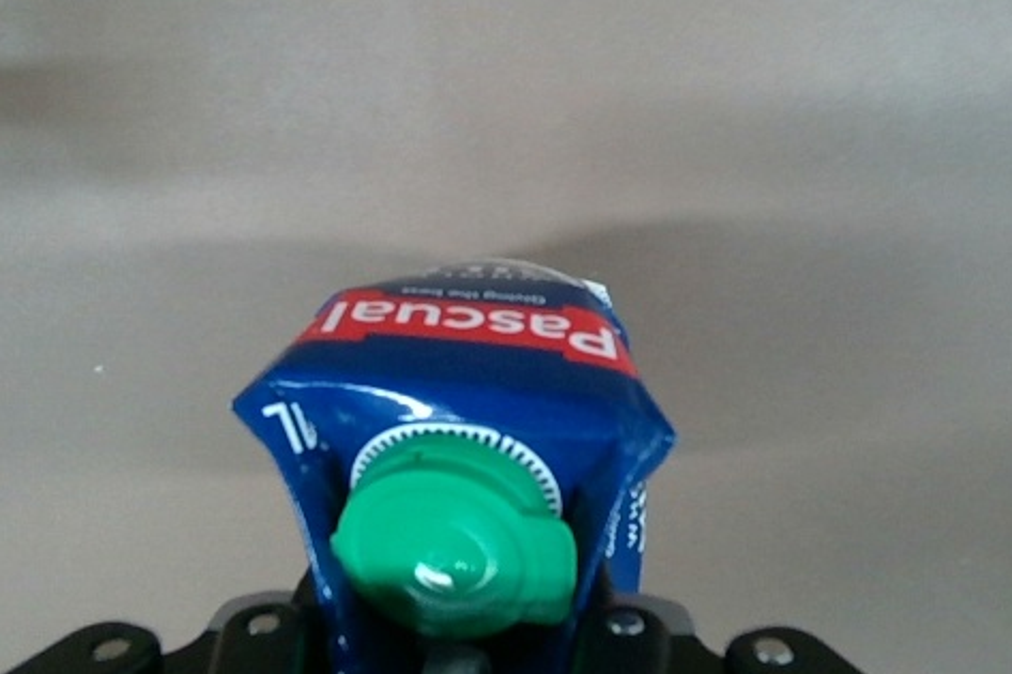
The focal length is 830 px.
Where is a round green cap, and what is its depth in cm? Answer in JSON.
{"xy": [450, 540], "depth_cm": 11.0}
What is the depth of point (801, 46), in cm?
32.4
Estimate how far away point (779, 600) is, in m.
0.373
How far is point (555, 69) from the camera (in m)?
0.324
